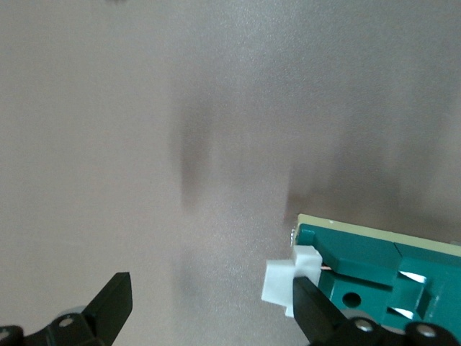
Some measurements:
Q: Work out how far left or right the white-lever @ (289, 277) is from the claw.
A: 4.0 centimetres right
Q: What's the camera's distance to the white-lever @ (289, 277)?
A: 14.1 centimetres
